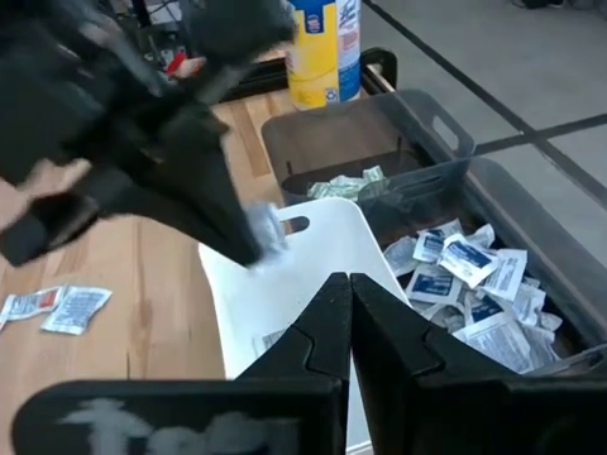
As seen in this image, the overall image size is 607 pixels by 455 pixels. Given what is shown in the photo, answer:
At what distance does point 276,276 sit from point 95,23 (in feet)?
0.862

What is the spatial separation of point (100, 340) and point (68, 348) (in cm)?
2.8

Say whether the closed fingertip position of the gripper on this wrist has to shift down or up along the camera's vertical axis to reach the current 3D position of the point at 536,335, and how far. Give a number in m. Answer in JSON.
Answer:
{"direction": "down", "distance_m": 0.064}

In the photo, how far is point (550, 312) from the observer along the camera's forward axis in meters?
0.322

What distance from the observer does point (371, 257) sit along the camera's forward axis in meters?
0.331

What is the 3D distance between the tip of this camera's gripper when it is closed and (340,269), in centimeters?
29.4

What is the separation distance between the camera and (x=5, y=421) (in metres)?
0.336

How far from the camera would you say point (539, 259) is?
1.081 feet

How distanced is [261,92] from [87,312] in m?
0.423

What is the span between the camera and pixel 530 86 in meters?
2.218

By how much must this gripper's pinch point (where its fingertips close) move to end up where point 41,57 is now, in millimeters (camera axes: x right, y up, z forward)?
(-104, 76, 33)

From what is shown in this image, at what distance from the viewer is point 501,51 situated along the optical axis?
8.309ft

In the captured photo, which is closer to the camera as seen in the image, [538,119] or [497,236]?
[497,236]

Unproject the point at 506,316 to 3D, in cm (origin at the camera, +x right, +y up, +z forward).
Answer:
(15.7, -6.9, 31.2)

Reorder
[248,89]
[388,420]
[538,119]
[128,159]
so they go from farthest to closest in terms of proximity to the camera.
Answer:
[538,119], [248,89], [128,159], [388,420]

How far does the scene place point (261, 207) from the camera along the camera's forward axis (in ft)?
0.795

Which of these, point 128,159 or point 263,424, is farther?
point 128,159

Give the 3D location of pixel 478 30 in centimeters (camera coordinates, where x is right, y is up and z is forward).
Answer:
(120.6, 135.3, 277.0)

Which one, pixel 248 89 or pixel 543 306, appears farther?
pixel 248 89

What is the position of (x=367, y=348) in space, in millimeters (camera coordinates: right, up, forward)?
(13, -25, 85)

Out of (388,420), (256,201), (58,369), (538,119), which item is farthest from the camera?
(538,119)

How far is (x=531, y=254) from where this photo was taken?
13.22 inches

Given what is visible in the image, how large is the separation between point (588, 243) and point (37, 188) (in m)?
1.653

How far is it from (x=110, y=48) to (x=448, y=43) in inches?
115.53

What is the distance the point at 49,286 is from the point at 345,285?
0.432 meters

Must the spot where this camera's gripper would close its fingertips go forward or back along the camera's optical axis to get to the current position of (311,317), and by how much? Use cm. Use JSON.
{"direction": "back", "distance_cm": 3.0}

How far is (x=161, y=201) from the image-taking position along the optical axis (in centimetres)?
21.2
